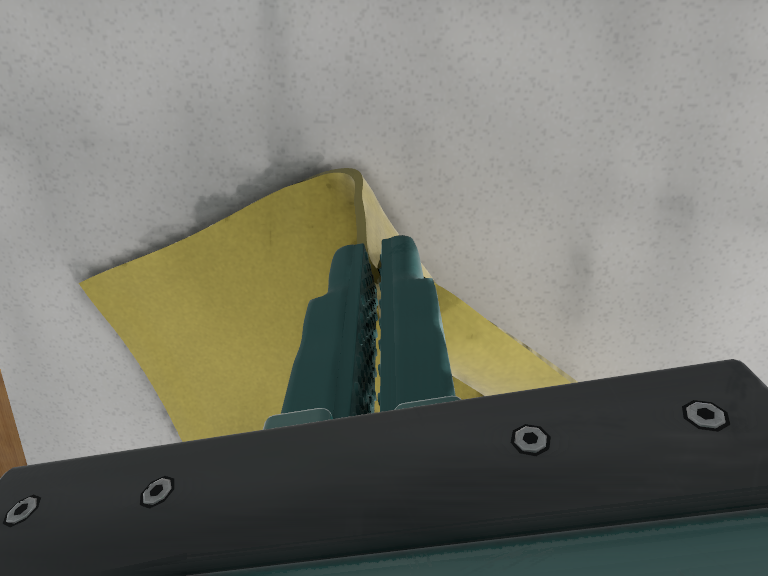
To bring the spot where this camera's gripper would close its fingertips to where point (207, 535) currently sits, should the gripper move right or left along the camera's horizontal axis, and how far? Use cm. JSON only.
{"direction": "left", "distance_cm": 2.0}

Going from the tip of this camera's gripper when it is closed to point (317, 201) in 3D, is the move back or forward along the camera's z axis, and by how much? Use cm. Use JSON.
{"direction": "forward", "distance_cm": 7.7}

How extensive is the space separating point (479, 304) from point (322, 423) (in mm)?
194

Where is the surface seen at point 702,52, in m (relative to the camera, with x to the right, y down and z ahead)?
(0.143, -0.106, 0.207)

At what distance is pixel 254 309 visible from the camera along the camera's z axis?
254mm

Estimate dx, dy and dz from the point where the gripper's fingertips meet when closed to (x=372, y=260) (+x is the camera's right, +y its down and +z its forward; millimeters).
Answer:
(-3, -3, 15)

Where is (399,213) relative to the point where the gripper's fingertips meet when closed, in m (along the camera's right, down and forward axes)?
(0.010, -0.031, 0.084)

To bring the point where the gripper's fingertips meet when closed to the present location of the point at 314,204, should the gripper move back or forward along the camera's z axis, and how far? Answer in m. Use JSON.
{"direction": "forward", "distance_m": 0.078}

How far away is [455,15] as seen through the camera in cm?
20.7

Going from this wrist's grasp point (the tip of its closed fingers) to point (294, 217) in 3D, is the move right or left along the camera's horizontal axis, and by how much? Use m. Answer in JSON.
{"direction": "left", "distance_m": 0.044}

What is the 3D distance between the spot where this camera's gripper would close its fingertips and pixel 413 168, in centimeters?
9.4

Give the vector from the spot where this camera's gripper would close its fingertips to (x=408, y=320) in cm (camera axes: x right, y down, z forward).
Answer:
(0.7, 1.5, -4.7)

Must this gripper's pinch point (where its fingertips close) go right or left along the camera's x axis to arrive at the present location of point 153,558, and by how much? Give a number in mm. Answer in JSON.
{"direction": "left", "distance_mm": 26}

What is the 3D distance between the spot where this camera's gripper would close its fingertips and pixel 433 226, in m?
0.093

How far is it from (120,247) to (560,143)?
23.5 centimetres

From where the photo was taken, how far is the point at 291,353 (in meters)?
0.260

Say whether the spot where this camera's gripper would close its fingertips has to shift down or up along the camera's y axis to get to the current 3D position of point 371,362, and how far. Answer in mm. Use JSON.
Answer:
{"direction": "down", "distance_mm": 26}

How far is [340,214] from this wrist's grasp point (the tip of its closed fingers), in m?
0.090

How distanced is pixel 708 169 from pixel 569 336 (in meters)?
0.105

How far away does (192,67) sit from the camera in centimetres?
21.9
